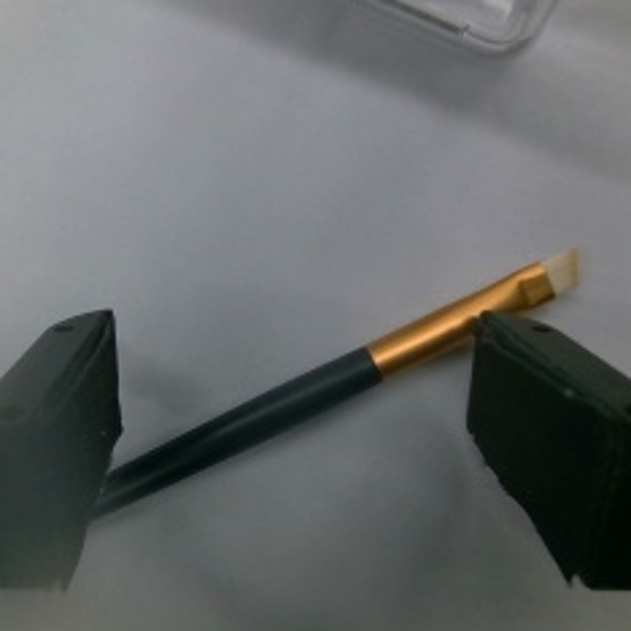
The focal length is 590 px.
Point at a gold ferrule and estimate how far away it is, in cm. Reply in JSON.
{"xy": [424, 338], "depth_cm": 10.6}
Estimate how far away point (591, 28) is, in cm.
11.7
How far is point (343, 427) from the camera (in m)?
0.111
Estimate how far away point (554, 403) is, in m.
0.071
